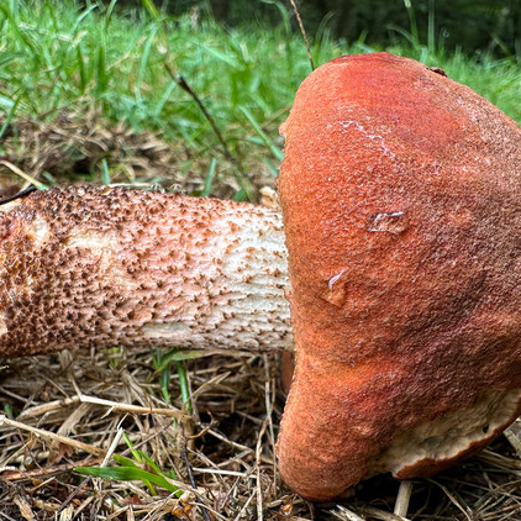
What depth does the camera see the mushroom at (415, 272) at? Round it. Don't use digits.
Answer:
fifteen centimetres
